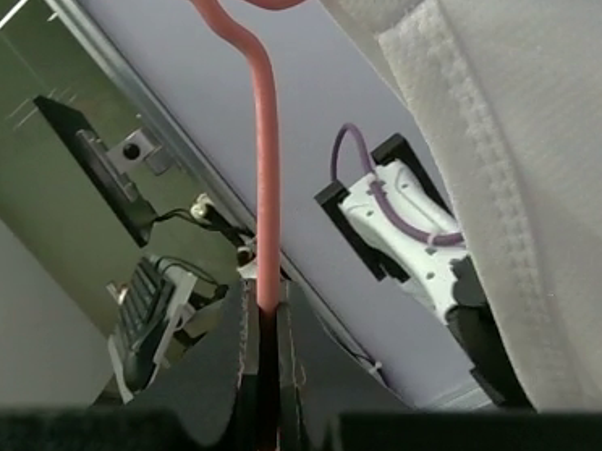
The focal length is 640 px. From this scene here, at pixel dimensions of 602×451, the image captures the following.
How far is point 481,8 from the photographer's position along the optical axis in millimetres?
146

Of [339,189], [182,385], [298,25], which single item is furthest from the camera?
[298,25]

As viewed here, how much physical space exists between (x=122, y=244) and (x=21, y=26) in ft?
3.325

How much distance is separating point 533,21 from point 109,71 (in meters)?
0.758

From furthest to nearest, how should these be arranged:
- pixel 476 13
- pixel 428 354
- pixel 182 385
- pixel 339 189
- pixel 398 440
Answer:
pixel 428 354, pixel 339 189, pixel 476 13, pixel 182 385, pixel 398 440

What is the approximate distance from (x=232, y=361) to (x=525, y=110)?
9.9 centimetres

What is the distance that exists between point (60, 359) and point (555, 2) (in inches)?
110.31

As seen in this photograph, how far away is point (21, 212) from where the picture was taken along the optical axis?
2.801 meters

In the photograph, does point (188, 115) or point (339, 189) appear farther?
point (188, 115)

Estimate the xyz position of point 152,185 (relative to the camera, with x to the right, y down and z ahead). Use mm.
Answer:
(-209, -57, 888)

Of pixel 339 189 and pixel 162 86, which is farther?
pixel 162 86

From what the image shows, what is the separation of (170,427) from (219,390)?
4.4cm

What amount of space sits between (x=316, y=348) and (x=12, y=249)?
2.934m

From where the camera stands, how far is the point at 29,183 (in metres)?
2.745

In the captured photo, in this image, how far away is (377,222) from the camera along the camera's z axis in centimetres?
49.2

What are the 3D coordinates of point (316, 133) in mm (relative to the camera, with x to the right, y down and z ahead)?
(20, -122, 835)

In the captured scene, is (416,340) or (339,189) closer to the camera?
(339,189)

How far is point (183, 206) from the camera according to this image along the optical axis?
91.4 cm

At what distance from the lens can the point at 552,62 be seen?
5.89 inches

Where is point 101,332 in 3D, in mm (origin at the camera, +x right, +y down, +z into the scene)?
(-950, 506, 2996)

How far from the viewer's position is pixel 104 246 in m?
2.844

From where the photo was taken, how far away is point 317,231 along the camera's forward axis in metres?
0.907

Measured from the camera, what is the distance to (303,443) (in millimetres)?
43
